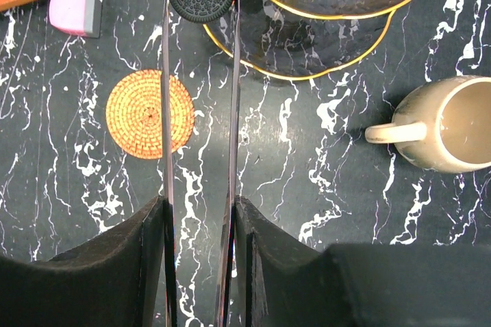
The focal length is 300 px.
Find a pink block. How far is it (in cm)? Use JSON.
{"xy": [71, 14], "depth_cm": 33.3}
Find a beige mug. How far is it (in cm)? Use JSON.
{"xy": [465, 123], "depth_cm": 33.0}
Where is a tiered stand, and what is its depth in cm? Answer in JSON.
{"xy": [321, 34], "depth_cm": 35.7}
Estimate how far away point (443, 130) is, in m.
0.351
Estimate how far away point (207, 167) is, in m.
0.370
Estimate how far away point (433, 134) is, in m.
0.284
